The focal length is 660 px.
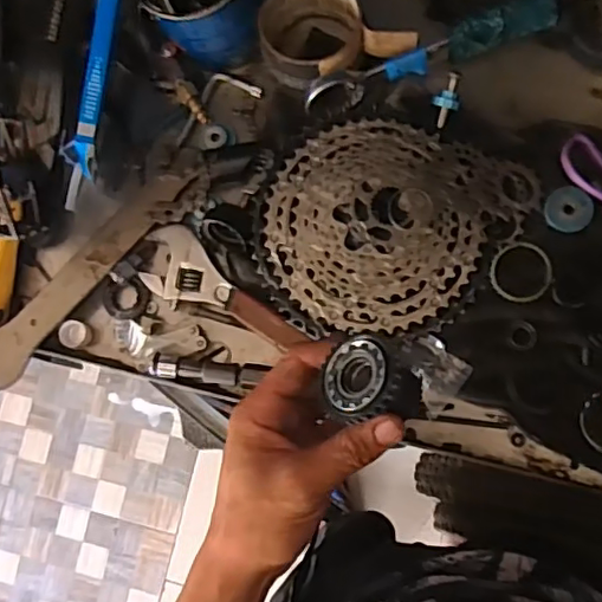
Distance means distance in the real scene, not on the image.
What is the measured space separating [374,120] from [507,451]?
29.2 cm

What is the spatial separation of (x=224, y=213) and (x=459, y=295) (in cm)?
20.2

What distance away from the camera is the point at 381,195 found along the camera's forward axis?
1.707 ft

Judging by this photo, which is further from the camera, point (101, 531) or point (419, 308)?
point (101, 531)

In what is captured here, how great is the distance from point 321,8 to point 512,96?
0.181 meters

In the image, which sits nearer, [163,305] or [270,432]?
[270,432]

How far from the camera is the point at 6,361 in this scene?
0.574 metres

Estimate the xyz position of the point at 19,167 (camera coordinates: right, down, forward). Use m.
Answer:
(-0.232, -0.110, 0.575)

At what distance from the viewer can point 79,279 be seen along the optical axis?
578 millimetres

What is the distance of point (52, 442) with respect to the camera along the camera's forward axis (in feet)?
4.829

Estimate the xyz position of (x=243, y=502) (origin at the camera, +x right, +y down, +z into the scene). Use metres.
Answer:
(-0.030, 0.106, 0.345)

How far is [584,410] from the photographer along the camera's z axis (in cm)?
49.5

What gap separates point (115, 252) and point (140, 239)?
2.3 centimetres

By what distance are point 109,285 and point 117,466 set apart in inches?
38.47

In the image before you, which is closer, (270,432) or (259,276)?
(270,432)

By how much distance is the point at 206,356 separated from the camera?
56.1 centimetres

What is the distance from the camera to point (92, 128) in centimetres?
53.6

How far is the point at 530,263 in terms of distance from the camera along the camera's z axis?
51.7cm

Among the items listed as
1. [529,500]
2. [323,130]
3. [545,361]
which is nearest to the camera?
[545,361]

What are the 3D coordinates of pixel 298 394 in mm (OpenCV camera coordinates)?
(-1, 53, 368)

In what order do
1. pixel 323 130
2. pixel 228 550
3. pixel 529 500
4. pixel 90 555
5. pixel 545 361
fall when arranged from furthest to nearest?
pixel 90 555 > pixel 529 500 > pixel 323 130 > pixel 545 361 > pixel 228 550

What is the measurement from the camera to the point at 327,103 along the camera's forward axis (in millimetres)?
569

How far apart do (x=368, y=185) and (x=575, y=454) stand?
0.267 meters
